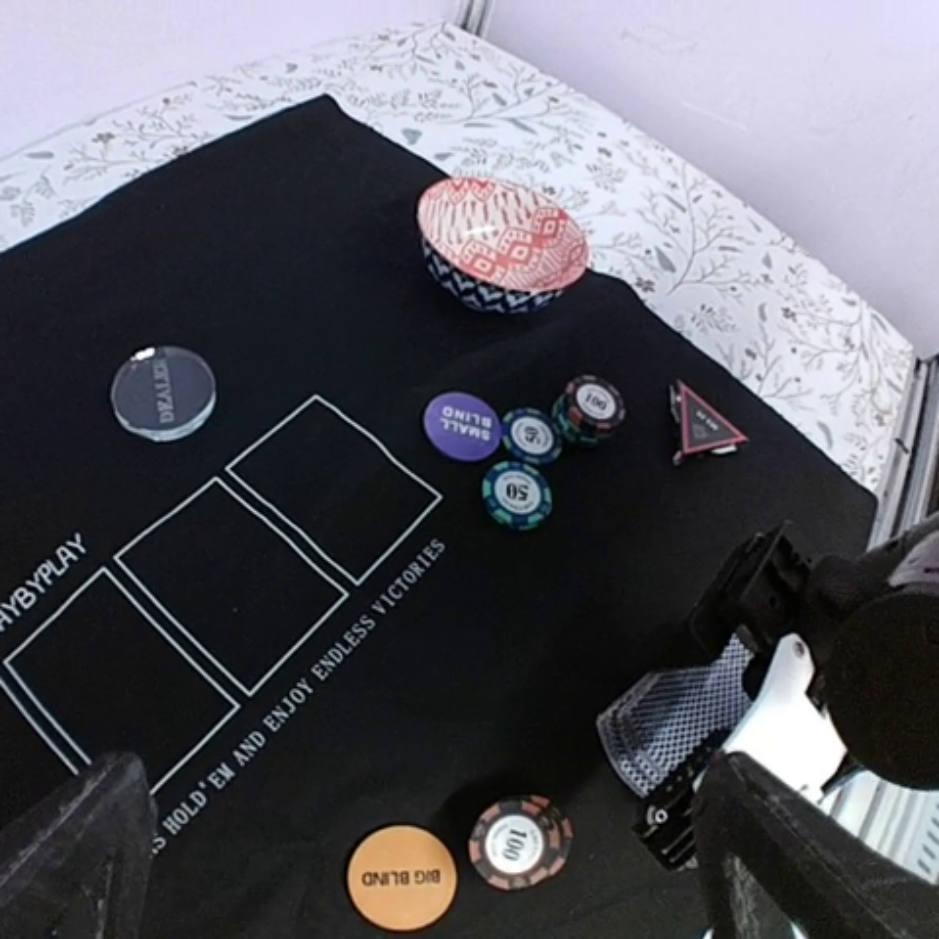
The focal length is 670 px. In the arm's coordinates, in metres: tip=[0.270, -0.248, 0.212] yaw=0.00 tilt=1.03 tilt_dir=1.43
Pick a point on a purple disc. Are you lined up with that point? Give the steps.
Purple disc: at (460, 425)
Spot straight below the gripper: (321, 826)
Gap right in the image ≈ 0.067 m
Gap up in the image ≈ 0.220 m
Image right, in the arm's axes = (cos(yaw), sin(yaw)) = (cos(0.00), sin(0.00)) = (1.000, 0.000)
Image up, in the arm's axes = (-sin(yaw), cos(yaw)) = (0.000, 1.000)
Move = gap right · image right + gap up · image up = 0.067 · (1.000, 0.000) + 0.220 · (0.000, 1.000) = (0.067, 0.220) m
Target = tip + move = (0.270, -0.248) + (0.067, 0.220) = (0.337, -0.028) m
Distance to move = √(0.067² + 0.220²) = 0.230 m
Lined up (within 0.02 m)? 0.230 ≥ 0.02, so no
